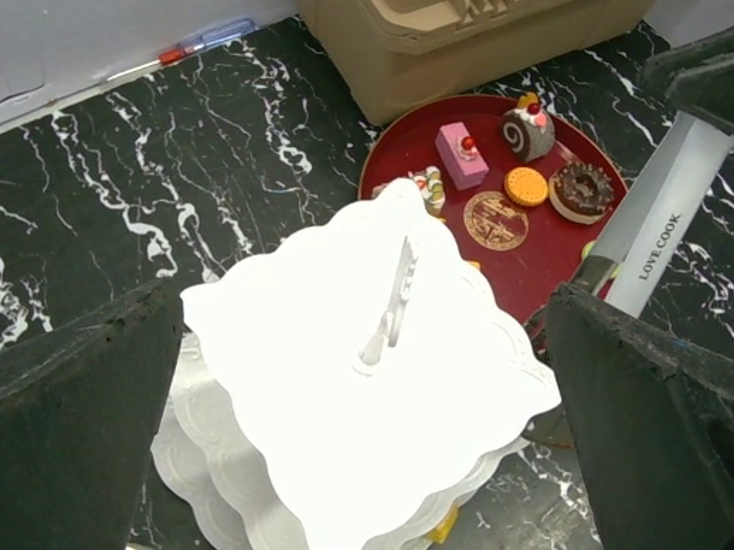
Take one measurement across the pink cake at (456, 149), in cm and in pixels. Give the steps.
True span ≈ 7.0 cm
Edge pixels: (445, 127), (475, 184)
Span in the image = sqrt((475 - 445)^2 + (184 - 127)^2) = 64 px
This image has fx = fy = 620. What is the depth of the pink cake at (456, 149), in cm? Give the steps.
Distance = focal length * true span / span in the image = 620 * 7.0 / 64 = 67.8 cm
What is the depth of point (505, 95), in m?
0.746
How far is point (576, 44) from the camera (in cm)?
76.8
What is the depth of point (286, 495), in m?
0.270
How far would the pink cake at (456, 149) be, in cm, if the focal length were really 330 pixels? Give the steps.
Distance = focal length * true span / span in the image = 330 * 7.0 / 64 = 36.1 cm
